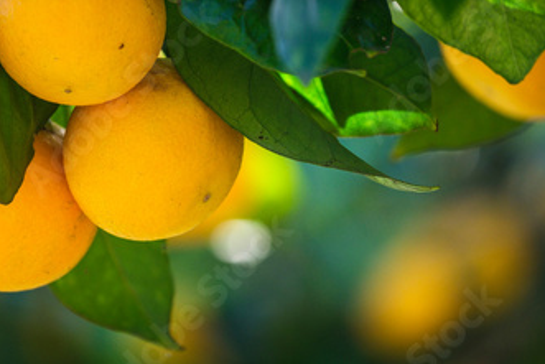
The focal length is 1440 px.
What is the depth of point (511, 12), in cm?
51.1
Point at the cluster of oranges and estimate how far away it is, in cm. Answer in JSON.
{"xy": [106, 137], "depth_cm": 55.4}
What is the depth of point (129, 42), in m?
0.526
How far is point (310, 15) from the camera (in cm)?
39.6
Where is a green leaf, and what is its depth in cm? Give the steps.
Pixel: (260, 104)
Opposite edges: (168, 38), (428, 190)
Span in the image = √((428 − 168)² + (190 − 38)²) = 301 px
Real span ≈ 11.6 cm
Depth = focal length × real span ÷ span in the image = 1440 × 11.6 ÷ 301 = 55.5 cm
